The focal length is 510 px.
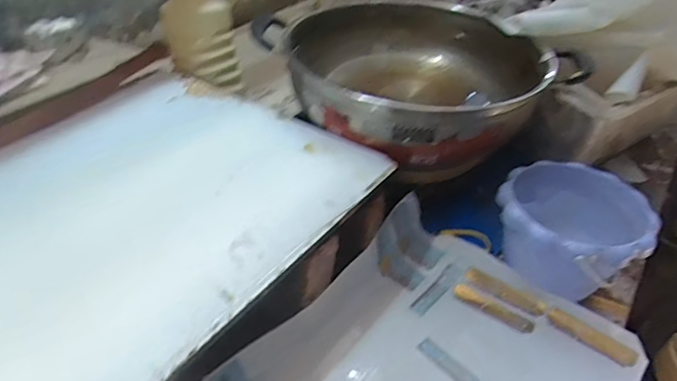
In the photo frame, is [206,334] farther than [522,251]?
No

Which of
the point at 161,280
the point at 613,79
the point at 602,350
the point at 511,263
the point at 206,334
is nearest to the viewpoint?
the point at 206,334

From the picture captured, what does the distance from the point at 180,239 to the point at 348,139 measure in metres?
0.221

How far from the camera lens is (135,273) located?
16.96 inches

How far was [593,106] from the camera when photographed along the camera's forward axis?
2.215 feet

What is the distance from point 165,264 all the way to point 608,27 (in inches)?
24.15

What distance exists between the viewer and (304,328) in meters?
0.504

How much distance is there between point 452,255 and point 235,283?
0.296 meters

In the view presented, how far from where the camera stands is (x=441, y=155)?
580mm

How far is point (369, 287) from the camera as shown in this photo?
56.7 centimetres

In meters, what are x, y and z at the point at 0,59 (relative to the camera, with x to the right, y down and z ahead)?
(-0.479, -0.186, 0.727)

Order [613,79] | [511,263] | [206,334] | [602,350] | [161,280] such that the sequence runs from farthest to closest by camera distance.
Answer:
[613,79] → [511,263] → [602,350] → [161,280] → [206,334]

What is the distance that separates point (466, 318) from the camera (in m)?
0.563

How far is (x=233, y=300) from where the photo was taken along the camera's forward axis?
0.408 meters

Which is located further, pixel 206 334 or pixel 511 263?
pixel 511 263

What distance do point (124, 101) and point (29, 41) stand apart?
8.02 inches

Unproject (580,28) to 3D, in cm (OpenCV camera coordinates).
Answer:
(32.2, -21.6, 69.4)

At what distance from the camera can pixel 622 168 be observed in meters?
0.806

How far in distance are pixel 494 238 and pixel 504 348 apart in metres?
0.140

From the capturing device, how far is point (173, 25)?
720 millimetres

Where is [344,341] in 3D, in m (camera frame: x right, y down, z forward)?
(0.005, 0.149, 0.507)

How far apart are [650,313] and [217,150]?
36.91 inches
